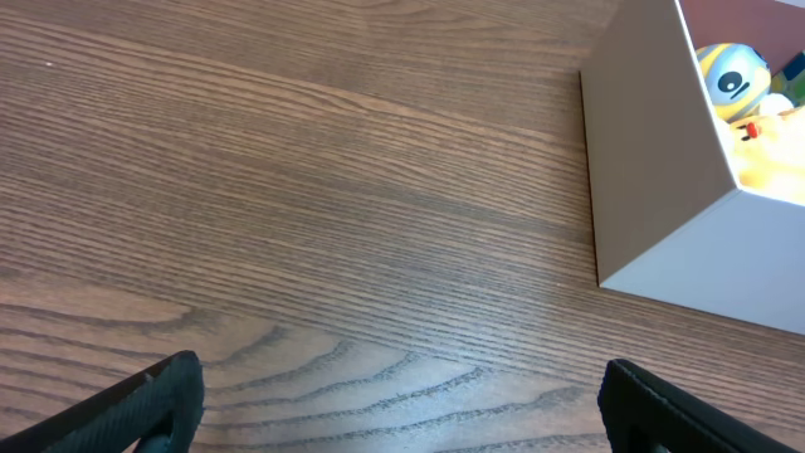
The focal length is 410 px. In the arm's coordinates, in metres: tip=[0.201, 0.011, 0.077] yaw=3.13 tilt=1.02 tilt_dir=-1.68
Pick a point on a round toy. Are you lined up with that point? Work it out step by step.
Round toy: pixel (733, 64)
Spot straight below the gripper: (366, 419)
Error right in the image ≈ 0.218 m
Error up in the image ≈ 0.203 m
Image right, in the arm's axes = (cos(yaw), sin(yaw)) = (cos(3.13), sin(3.13)) = (-1.000, 0.012)
Image up, in the arm's axes = (-sin(yaw), cos(yaw)) = (-0.012, -1.000)
Move = error right * image right + error up * image up = 0.218 * (-1.000, 0.012) + 0.203 * (-0.012, -1.000) = (-0.220, -0.200) m
Target = tip + move = (0.201, 0.011) + (-0.220, -0.200) = (-0.019, -0.189) m
Length of the move = sqrt((-0.220)^2 + (-0.200)^2) = 0.297 m
Lined up (within 0.02 m)? 0.297 >= 0.02, so no
